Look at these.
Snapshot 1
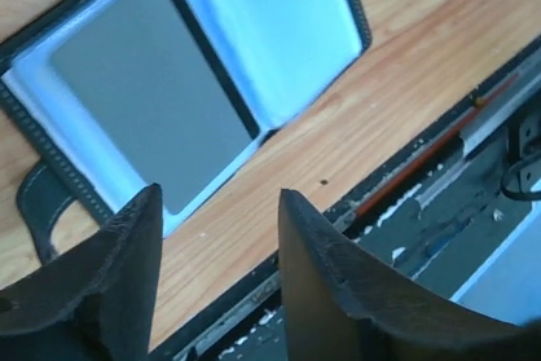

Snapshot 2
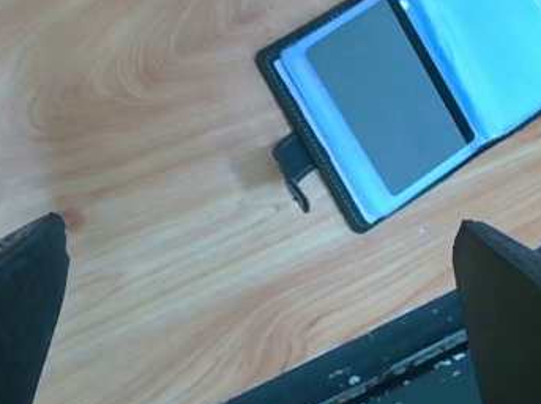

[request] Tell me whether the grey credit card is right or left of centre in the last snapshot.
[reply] Right.
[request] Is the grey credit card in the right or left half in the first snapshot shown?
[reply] Left.
